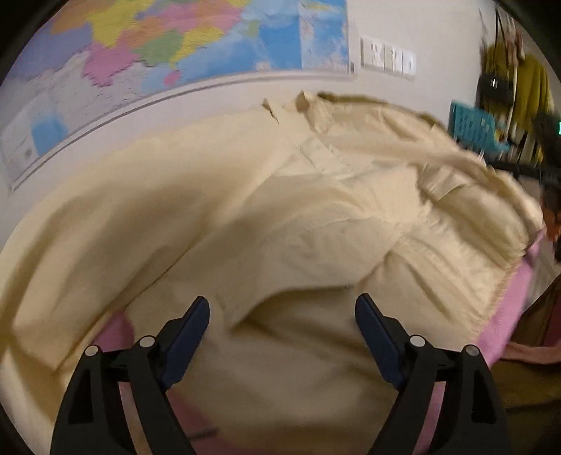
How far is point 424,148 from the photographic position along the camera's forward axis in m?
0.323

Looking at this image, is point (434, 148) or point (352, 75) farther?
point (352, 75)

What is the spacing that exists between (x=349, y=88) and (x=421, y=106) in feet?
1.140

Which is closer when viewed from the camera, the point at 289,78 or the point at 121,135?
the point at 121,135

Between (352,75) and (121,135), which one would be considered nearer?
(121,135)

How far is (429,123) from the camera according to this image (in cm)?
38.8

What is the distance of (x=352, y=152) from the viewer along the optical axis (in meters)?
0.345

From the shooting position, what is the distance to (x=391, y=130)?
359mm

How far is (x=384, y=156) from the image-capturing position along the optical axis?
0.329 metres

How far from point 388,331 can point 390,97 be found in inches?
26.67

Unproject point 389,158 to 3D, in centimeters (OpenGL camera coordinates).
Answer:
(19.0, 14.1, -32.5)

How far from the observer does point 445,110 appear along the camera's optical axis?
1.900 ft

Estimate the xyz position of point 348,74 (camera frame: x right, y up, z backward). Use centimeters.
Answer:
(17.2, 41.2, -40.6)

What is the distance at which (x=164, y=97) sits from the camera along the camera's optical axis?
1.019 ft

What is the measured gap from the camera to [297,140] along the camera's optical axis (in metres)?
0.334

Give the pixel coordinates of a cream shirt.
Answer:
[281, 224]

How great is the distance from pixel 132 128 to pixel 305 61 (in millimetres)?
394

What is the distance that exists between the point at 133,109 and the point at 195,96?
13.1cm
